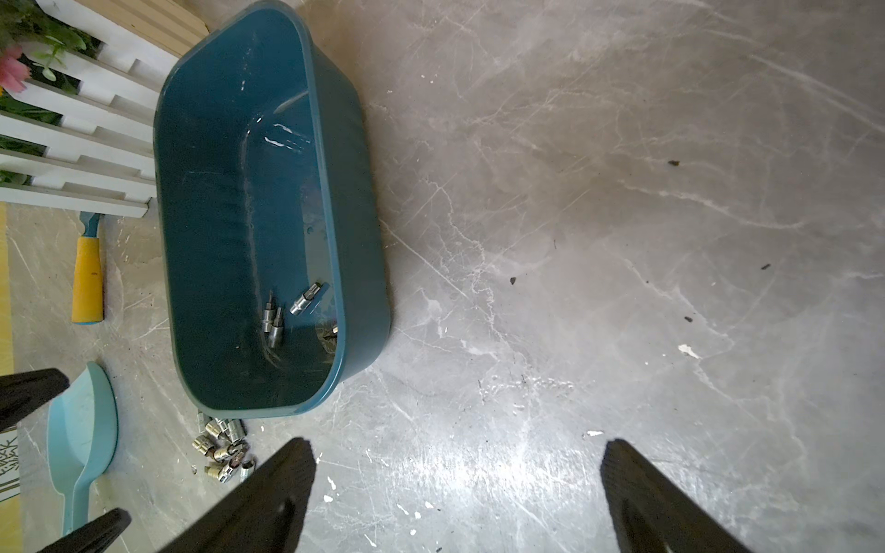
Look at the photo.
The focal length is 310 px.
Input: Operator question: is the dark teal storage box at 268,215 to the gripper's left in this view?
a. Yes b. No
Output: a
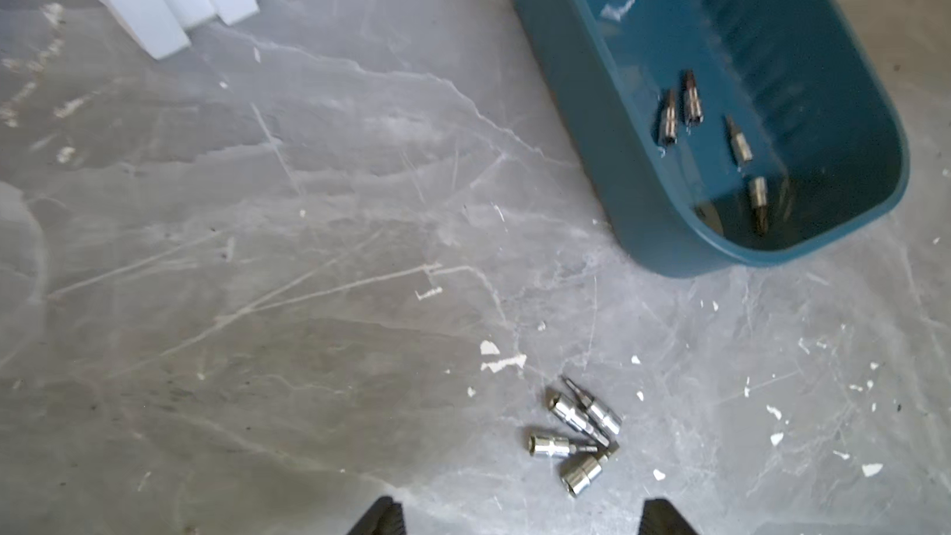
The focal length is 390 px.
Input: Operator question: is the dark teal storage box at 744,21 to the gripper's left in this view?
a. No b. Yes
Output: a
